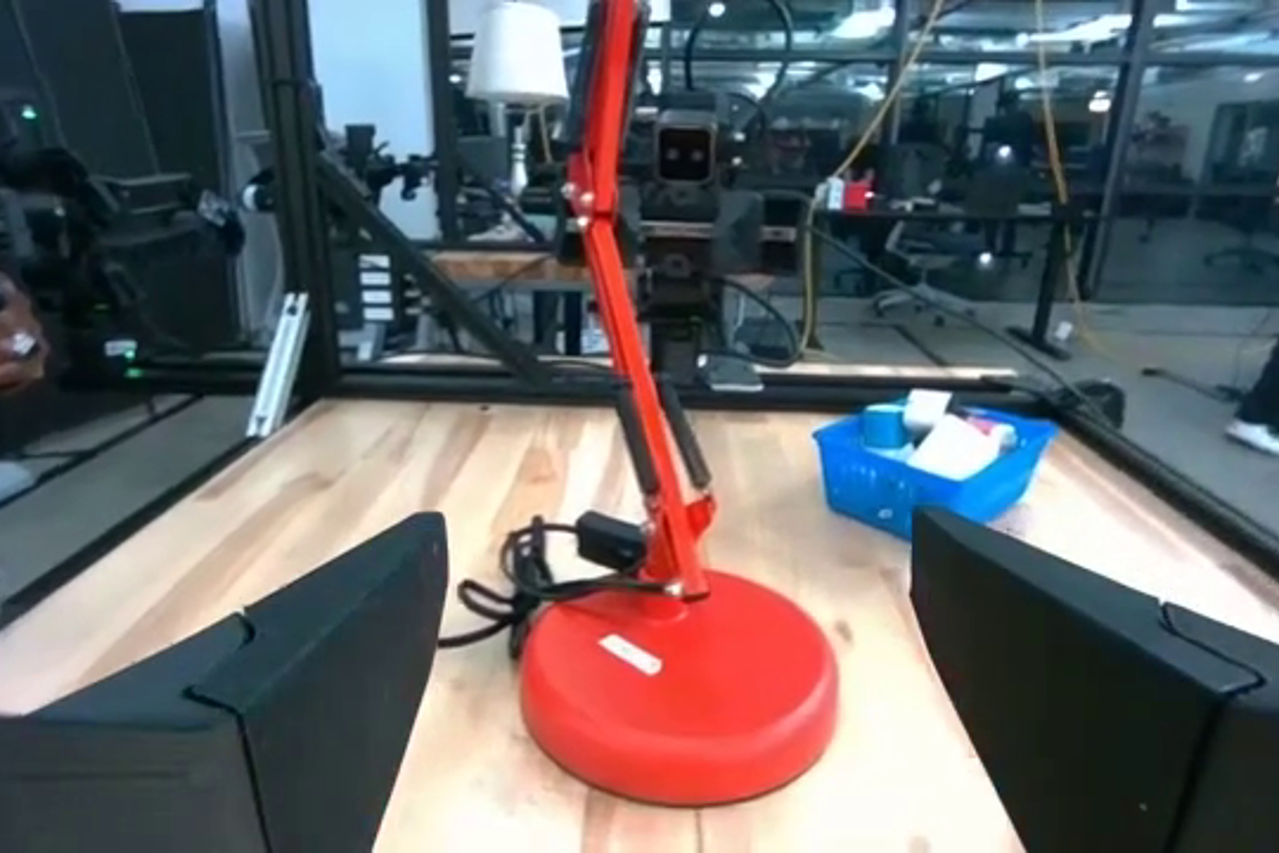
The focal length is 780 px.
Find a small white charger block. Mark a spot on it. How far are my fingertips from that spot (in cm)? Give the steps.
Where the fingertips would meet: pixel (698, 554), depth: about 10.9 cm
Small white charger block: pixel (955, 451), depth: about 49.7 cm
Forward = object depth - fingertip depth = 49.7 - 10.9 = 38.8 cm
Right of the fingertips: about 20.4 cm
Down from the fingertips: about 0.0 cm
Distance = sqrt(forward^2 + right^2 + down^2) = sqrt(38.8^2 + 20.4^2 + 0.0^2) = 43.8 cm
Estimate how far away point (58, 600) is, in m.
0.43
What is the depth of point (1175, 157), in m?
4.27
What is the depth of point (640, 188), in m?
0.60
